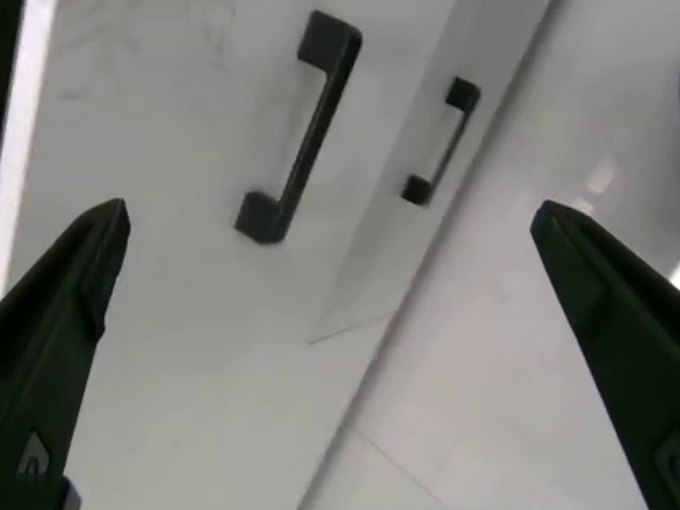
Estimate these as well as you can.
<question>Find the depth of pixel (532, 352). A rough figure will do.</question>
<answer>578 mm.</answer>
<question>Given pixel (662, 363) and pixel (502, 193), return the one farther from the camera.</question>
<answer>Pixel (502, 193).</answer>
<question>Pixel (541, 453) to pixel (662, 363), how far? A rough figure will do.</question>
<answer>556 mm.</answer>
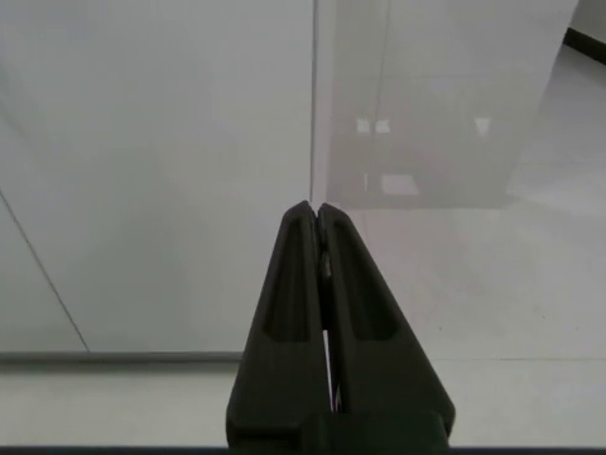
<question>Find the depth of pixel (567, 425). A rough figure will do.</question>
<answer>698 mm.</answer>
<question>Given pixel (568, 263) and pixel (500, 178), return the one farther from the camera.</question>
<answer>Pixel (500, 178).</answer>
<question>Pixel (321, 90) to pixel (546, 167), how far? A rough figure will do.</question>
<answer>1077 mm.</answer>
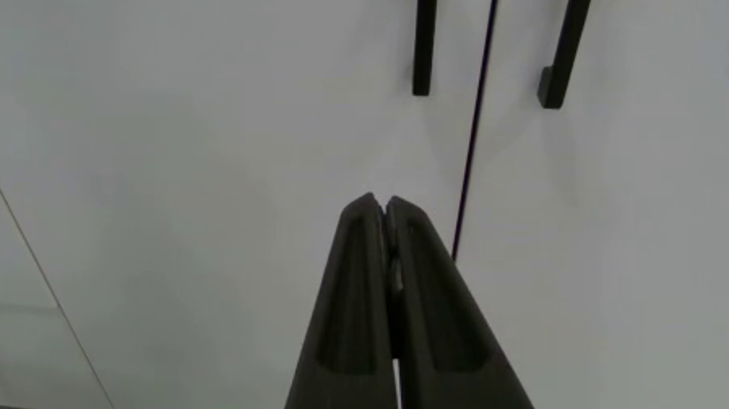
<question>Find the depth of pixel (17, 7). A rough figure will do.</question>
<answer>331 mm.</answer>
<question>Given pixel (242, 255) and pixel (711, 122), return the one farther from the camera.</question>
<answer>Pixel (242, 255).</answer>
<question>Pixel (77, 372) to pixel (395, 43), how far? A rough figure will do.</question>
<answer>520 mm.</answer>
